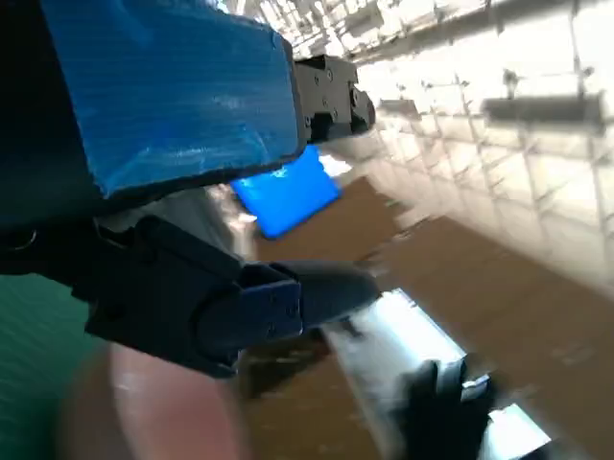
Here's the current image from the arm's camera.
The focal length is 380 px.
Of the spot at (x=531, y=164) and the spot at (x=489, y=209), the camera is farther from the spot at (x=489, y=209).
Relative to the camera, the spot at (x=559, y=17) sits at a depth of 2.3 m.
Seen from the camera, the spot at (x=295, y=382) lies at a depth of 3.0 m.
From where the picture was taken, the spot at (x=298, y=359) is about 3.3 m away.
Between the spot at (x=482, y=177) and the spot at (x=599, y=183), the more distant from the lens is the spot at (x=482, y=177).
The real-world distance between the spot at (x=531, y=164) and the spot at (x=482, y=177) is approximately 0.6 m.
